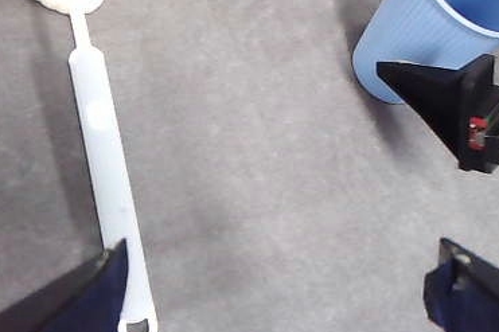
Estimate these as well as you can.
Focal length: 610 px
<question>In image terms, is the blue cup left of the end effector?</question>
<answer>no</answer>
<question>Are my finger tips less than 90 millimeters off from the cup brush?</question>
<answer>no</answer>
<question>What vertical jog, in the tool frame, puts the fingertips in line with the blue cup in mm? Use a full sentence.</question>
<answer>The TCP, moving up or down in the tool frame to center on the blue cup, needs to go 13 millimeters up.</answer>
